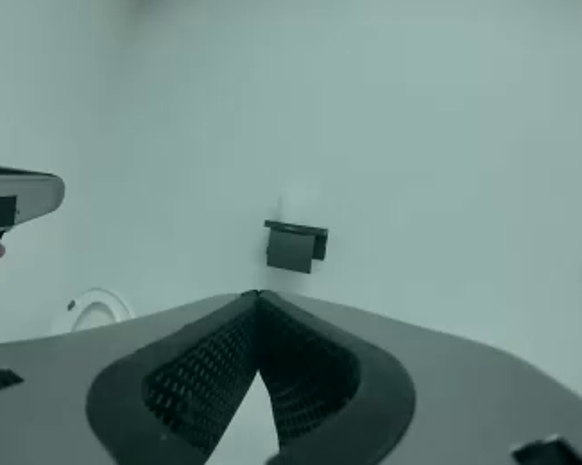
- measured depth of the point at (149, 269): 1040 mm
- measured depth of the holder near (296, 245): 791 mm
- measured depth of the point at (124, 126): 1120 mm
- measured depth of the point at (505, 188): 723 mm
